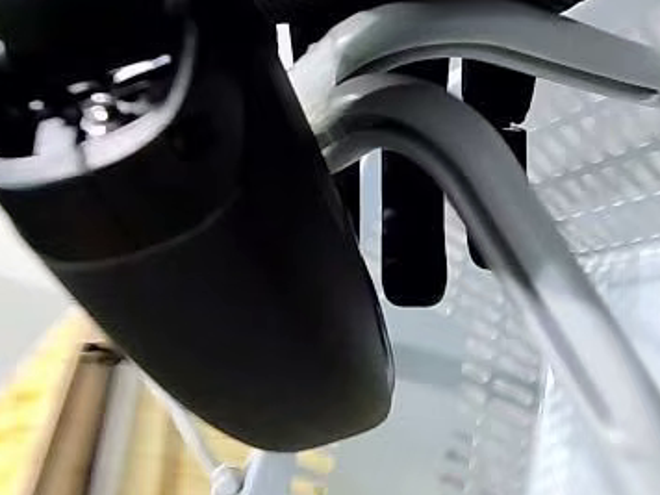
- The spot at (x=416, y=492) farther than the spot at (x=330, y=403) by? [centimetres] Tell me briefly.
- 21.3 centimeters farther.
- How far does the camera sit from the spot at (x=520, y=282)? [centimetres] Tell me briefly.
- Somewhere near 8.2 centimeters.
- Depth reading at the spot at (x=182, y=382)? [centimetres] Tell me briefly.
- Depth: 7.7 centimeters.
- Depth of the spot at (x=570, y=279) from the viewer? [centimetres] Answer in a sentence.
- It's about 8.1 centimeters away.
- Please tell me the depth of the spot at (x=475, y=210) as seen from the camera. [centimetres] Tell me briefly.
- 8.1 centimeters.
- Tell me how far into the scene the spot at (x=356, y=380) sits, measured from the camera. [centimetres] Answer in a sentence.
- I'd estimate 8.6 centimeters.
